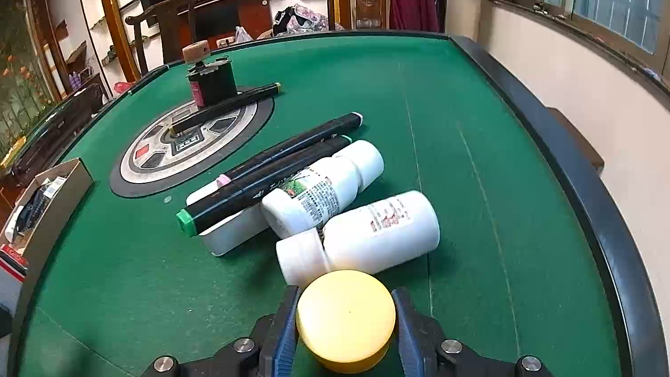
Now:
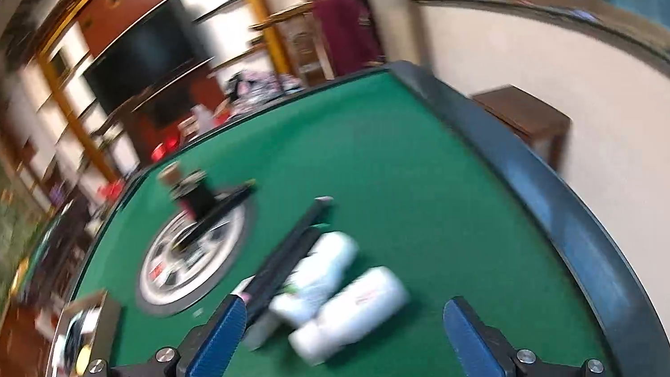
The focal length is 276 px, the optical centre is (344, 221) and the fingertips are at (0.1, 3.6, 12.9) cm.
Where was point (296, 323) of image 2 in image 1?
[287, 231]
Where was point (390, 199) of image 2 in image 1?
[429, 141]
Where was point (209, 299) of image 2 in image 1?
[186, 187]
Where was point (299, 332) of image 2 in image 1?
[288, 242]
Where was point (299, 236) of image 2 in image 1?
[321, 137]
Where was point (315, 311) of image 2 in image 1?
[316, 222]
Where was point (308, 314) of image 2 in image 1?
[307, 224]
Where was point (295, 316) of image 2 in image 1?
[290, 221]
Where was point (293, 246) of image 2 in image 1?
[312, 144]
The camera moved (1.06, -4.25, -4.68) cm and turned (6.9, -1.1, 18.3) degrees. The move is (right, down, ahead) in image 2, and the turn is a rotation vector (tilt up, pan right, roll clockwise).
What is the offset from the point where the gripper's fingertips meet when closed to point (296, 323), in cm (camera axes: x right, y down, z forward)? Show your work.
In image 1: (287, 231)
Lens distortion: too large to triangulate
Depth ≈ 18.7 cm
Right of the camera ≈ -3.4 cm
Down from the camera ≈ 7.3 cm
From the fingertips = (right, down, depth) - fingertips = (-3.4, 7.3, 18.7) - (0.1, 3.6, 12.9) = (-3.5, 3.7, 5.8) cm
Between the fingers? no
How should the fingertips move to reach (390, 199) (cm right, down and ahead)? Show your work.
In image 1: (429, 141)
Lens distortion: too large to triangulate
Depth ≈ 28.1 cm
Right of the camera = (x - centre x) × depth / focal length = (390 - 344) × 28.1 / 276 = 4.7 cm
Down from the camera = (y - centre y) × depth / focal length = (199 - 221) × 28.1 / 276 = -2.2 cm
From the fingertips = (right, down, depth) - fingertips = (4.7, -2.2, 28.1) - (0.1, 3.6, 12.9) = (4.6, -5.8, 15.2) cm
Between the fingers? no
